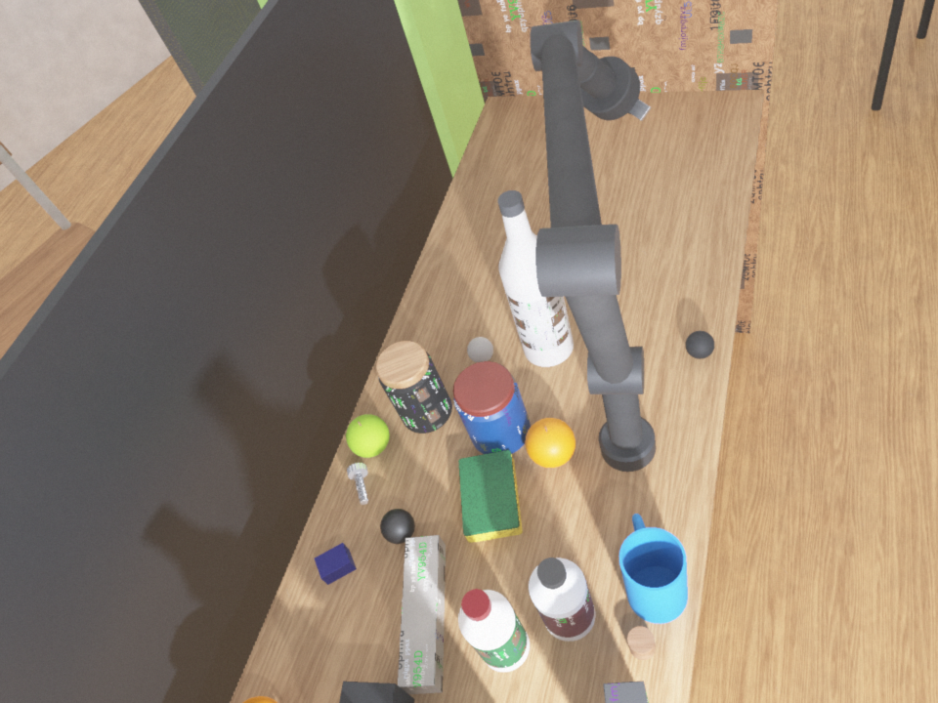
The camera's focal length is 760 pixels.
Let me know the depth of pixel <869, 341>. [m] Format: JSON
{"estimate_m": 1.852}
Taking 1.6 meters as the threshold, is the sponge at <490, 496> beyond it from the camera? Format: JSON
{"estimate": false}
What depth does the camera see the jar at <413, 387> at? [m] Format: JSON
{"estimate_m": 1.022}
Find the depth of the bottle at <523, 294>. [m] Format: JSON
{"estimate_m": 1.005}
Let me know the depth of the ball at <480, 350>. [m] Format: JSON
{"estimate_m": 1.136}
